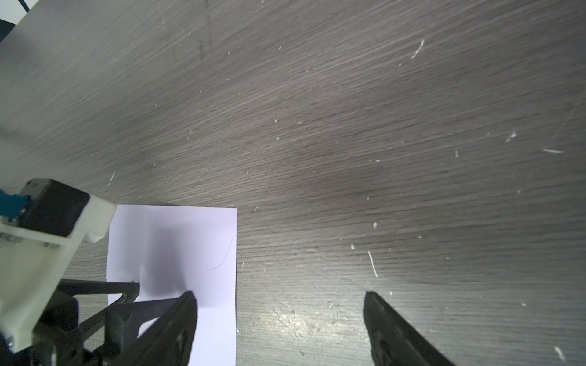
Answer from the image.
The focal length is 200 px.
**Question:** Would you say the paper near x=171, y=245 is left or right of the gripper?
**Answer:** Looks like left.

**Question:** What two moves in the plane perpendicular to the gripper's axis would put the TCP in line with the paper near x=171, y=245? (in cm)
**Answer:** Go 11.2 centimetres left and 6.4 centimetres down.

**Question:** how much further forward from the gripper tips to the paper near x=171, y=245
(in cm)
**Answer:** About 10.6 centimetres.

